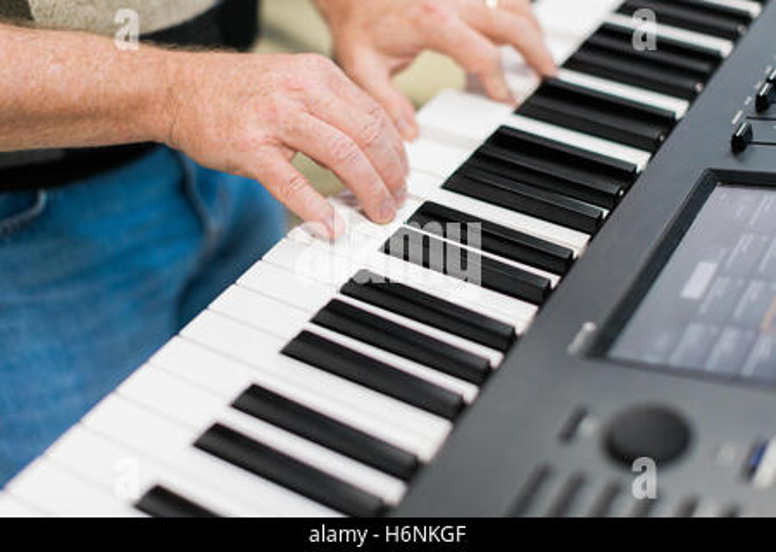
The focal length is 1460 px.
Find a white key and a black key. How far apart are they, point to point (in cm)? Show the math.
White key: at (254, 428), depth: about 64.3 cm
Black key: at (288, 471), depth: about 62.5 cm
Gap in the image plane: about 2.3 cm
Depth gap = 64.3 - 62.5 = 1.8 cm
Total distance = sqrt(gap in the image plane^2 + depth gap^2) = sqrt(2.3^2 + 1.8^2) = 2.9 cm
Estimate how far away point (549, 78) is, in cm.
86.2
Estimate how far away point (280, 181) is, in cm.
74.3
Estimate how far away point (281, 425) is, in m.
0.644
